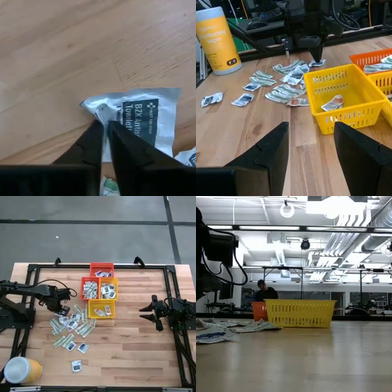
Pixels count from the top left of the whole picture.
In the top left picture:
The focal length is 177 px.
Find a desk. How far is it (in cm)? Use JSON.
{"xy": [11, 71], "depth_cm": 8.8}
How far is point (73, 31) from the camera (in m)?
0.08
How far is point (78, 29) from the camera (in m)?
0.08
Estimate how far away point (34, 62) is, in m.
0.09
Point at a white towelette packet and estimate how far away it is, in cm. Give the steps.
Pixel: (147, 122)
Edge pixels: (92, 113), (175, 122)
Size in the image = √((175 - 92)² + (122 - 113)²) = 83 px
Physical size ≈ 4.6 cm
Distance from the camera = focal length · physical size / size in the image = 177 · 4.6 / 83 = 9.8 cm
